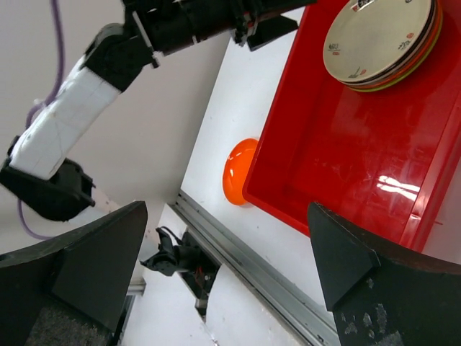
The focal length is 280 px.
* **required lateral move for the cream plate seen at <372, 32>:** right
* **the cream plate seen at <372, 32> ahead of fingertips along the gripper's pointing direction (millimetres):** 335
